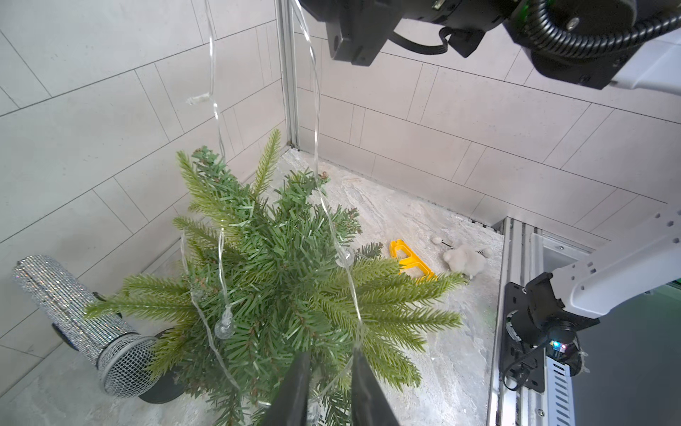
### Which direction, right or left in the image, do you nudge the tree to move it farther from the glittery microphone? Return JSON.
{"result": "right"}

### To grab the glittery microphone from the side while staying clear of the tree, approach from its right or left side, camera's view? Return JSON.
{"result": "left"}

